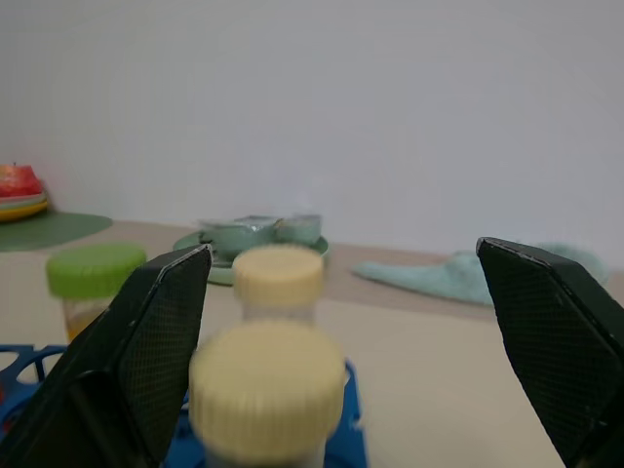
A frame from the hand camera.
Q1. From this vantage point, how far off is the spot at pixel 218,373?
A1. I'd estimate 80 mm.

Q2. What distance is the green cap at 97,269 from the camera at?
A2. Depth: 151 mm.

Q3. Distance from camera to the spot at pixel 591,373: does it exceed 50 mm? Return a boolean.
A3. True

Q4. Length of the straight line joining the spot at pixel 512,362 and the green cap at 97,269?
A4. Estimated: 145 mm.

